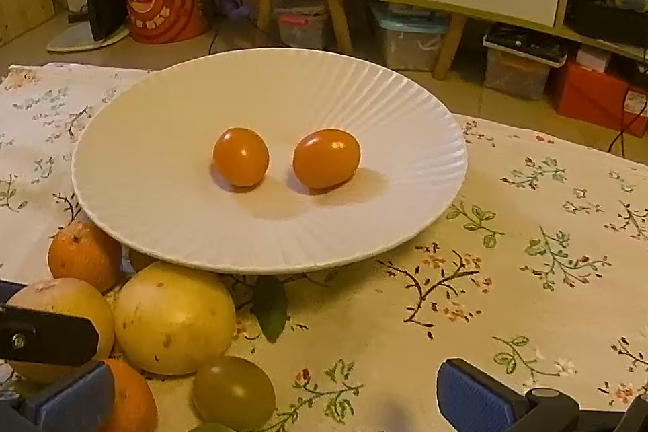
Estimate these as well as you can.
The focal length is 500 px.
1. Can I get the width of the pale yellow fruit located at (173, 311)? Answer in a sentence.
To grasp the pale yellow fruit located at (173, 311), the gripper must open about 49 mm.
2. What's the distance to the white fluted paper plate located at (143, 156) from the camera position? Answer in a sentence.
From the lens, the white fluted paper plate located at (143, 156) is about 274 mm away.
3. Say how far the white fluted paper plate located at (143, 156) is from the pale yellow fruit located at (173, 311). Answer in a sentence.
The pale yellow fruit located at (173, 311) lies at a distance from the white fluted paper plate located at (143, 156) of about 121 mm.
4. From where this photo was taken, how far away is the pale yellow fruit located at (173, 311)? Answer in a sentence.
From where the picture was taken, the pale yellow fruit located at (173, 311) is about 187 mm away.
